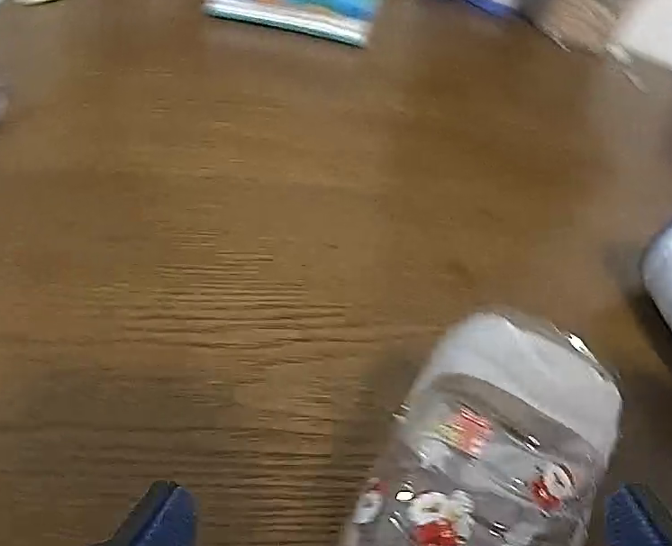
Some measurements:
Q1. Is the brown table at 223,266 nearer to the point the photo was taken from than the spot at 199,44? True or false?
A1. True

Q2. Is the spot at 5,29 nearer to the point the photo was taken from than the spot at 324,432? True or false?
A2. False

Q3. Is the spot at 26,538 nearer to the point the photo was taken from than the spot at 222,70? True or false?
A3. True

Q4. Is the spot at 478,399 nearer to the point the photo was taken from than the spot at 65,121? True or false?
A4. True

